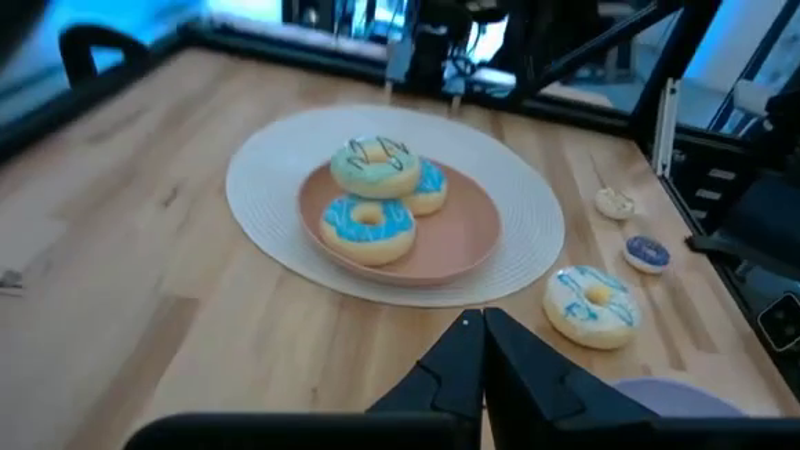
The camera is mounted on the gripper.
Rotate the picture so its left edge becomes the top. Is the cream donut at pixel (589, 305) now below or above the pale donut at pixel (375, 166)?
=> Below
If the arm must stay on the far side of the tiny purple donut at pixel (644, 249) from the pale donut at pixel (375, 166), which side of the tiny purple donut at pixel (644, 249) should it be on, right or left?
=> Right
